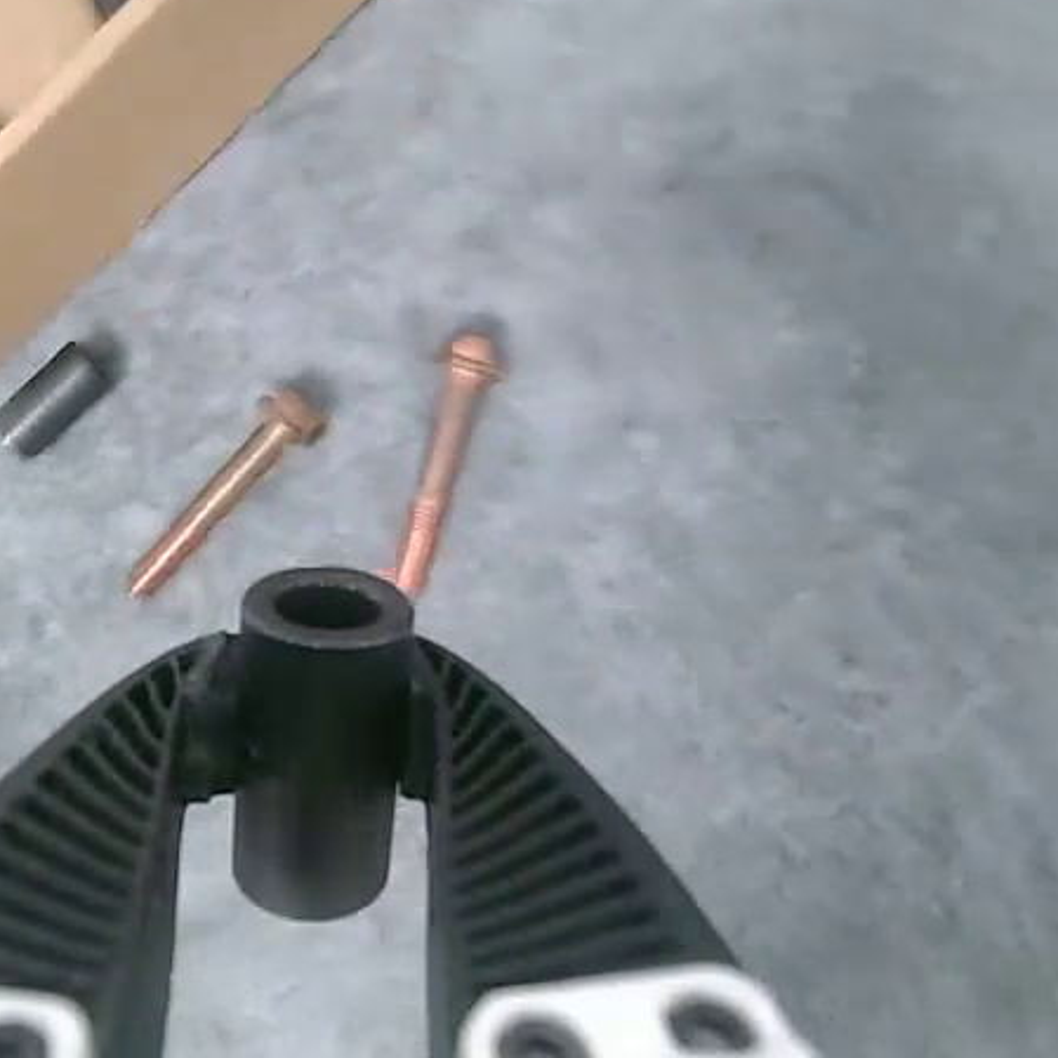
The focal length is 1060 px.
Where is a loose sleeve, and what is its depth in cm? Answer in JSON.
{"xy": [53, 399], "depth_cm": 31.1}
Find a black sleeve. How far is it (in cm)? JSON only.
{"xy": [319, 774], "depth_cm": 11.9}
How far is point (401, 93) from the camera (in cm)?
31.2
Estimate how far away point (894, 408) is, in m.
0.276
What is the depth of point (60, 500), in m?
0.325
